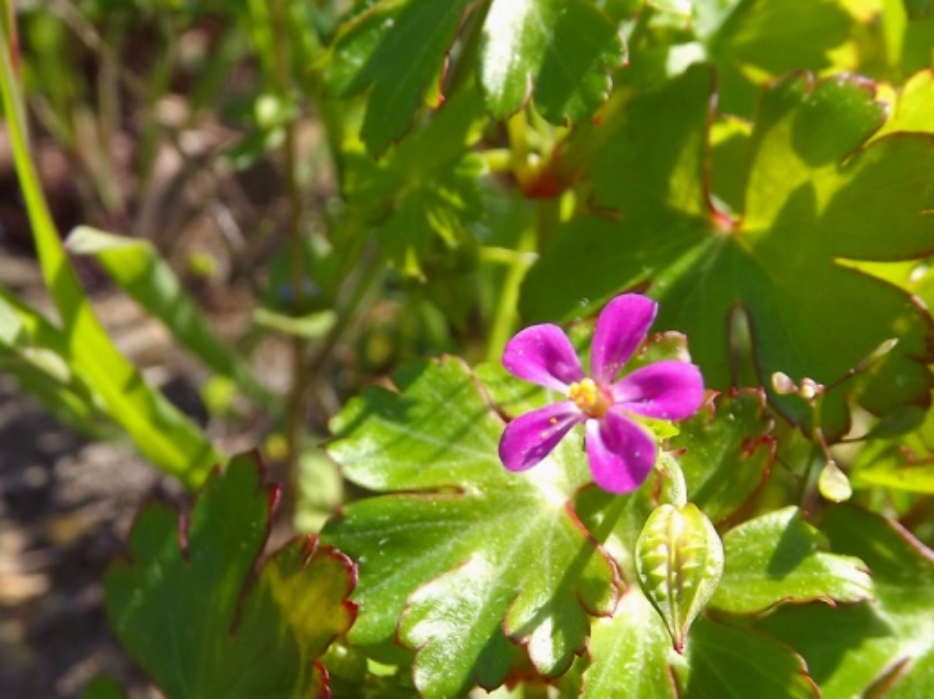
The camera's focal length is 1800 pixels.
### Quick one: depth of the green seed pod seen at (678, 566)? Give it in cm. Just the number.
10.1

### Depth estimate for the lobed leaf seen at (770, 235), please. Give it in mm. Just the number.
121

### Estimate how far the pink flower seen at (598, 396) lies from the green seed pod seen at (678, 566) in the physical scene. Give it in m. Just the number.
0.011

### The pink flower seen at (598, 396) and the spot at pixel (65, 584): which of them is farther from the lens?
spot at pixel (65, 584)

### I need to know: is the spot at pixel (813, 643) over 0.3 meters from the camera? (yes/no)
No.

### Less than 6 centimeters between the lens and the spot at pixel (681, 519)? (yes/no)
No.

